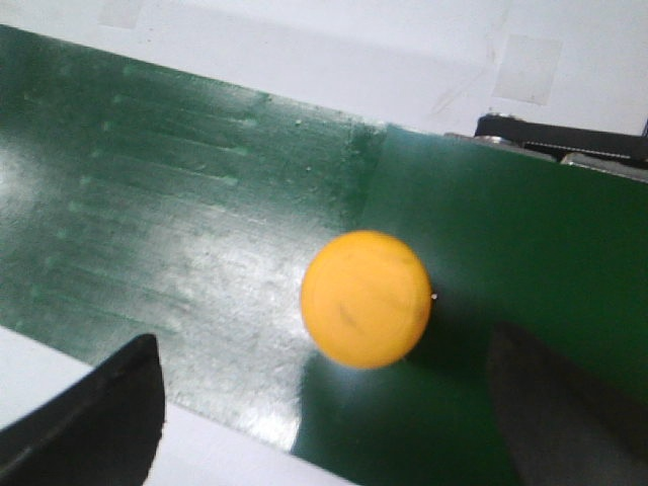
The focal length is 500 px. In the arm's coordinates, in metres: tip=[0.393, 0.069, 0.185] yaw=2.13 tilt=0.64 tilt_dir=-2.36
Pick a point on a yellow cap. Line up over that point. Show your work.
Yellow cap: pixel (366, 299)
Where the gripper would land: (351, 368)
Gap right in the image ≈ 0.006 m
Gap up in the image ≈ 0.020 m
Image right, in the arm's axes = (cos(yaw), sin(yaw)) = (cos(2.13), sin(2.13)) = (-0.531, 0.848)
Image up, in the arm's axes = (-sin(yaw), cos(yaw)) = (-0.848, -0.531)
Move = gap right × image right + gap up × image up = 0.006 × (-0.531, 0.848) + 0.020 × (-0.848, -0.531) = (-0.020, -0.006) m
New position = tip + move = (0.393, 0.069) + (-0.020, -0.006) = (0.373, 0.063) m
Length of the move = √((-0.020)² + (-0.006)²) = 0.021 m
Already lined up (within 0.02 m)? 0.021 ≥ 0.02, so no
